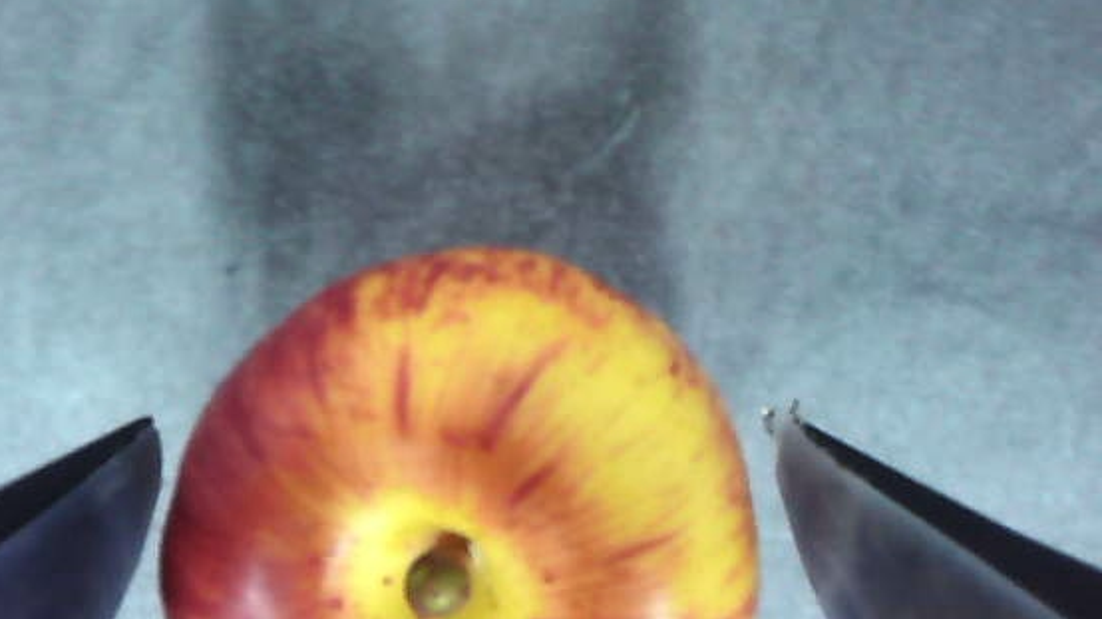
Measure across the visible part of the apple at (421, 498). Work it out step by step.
True size ≈ 6.6 cm
Edge pixels: (174, 498), (750, 498)
Apparent size = 750 - 174 = 576 px
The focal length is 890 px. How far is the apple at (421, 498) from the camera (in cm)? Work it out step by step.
Distance from the camera = focal length * true size / apparent size = 890 * 6.6 / 576 = 10.2 cm
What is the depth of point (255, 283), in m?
0.153
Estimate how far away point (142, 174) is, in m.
0.149
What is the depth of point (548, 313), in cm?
9.9
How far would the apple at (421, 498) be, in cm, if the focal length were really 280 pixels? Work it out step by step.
Distance from the camera = focal length * true size / apparent size = 280 * 6.6 / 576 = 3.2 cm
